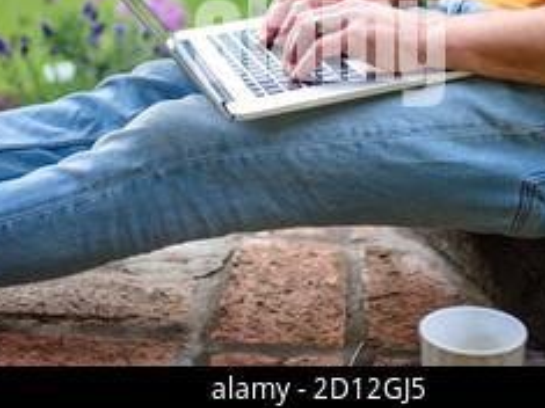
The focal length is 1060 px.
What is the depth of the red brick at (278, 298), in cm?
147.7
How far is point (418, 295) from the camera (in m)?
1.507
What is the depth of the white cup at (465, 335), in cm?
115.0
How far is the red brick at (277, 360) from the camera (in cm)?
128.0
